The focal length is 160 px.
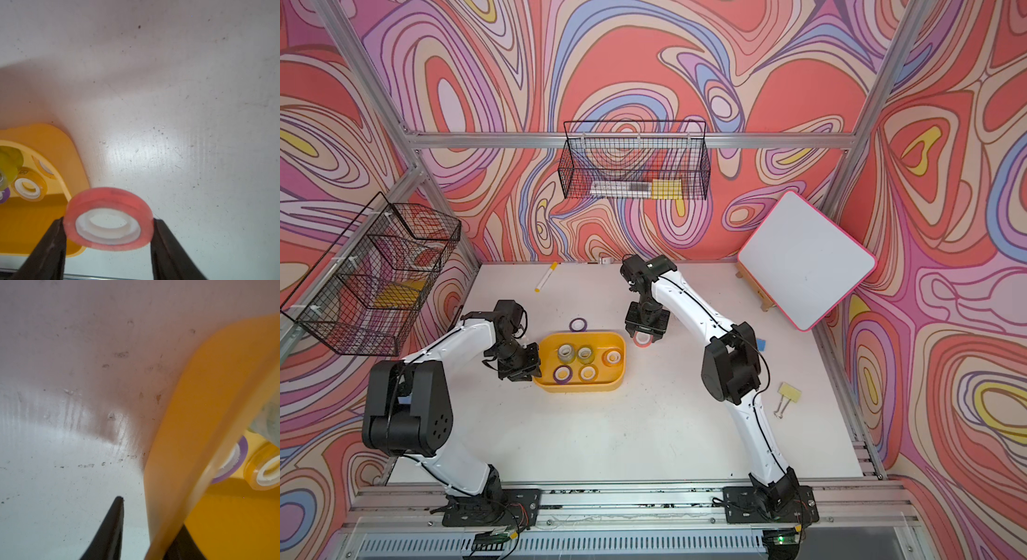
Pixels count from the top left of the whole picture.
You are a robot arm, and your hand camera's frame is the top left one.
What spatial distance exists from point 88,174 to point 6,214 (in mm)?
188

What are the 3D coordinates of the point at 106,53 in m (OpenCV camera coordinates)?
(-0.033, -0.076, 0.145)

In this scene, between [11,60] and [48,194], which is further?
[48,194]

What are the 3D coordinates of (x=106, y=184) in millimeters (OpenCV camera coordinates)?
(-49, 58, 216)

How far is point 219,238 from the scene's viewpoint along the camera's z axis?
0.867 ft

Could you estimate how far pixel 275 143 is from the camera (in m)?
0.190

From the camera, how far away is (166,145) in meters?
0.190

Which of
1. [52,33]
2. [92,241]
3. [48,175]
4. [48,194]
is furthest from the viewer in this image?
[48,194]

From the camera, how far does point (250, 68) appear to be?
156 millimetres

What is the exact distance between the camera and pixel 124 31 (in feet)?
0.452

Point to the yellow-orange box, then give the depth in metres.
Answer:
(50, 135), 0.154 metres

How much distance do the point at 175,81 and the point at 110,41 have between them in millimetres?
70

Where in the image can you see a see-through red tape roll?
(108, 196)

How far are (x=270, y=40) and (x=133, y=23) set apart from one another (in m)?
0.111

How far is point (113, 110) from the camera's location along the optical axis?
0.555ft

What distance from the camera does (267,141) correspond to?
18.9 cm

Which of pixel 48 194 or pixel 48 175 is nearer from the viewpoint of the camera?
pixel 48 175

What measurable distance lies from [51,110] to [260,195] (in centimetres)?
27.2

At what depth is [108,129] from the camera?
0.179m
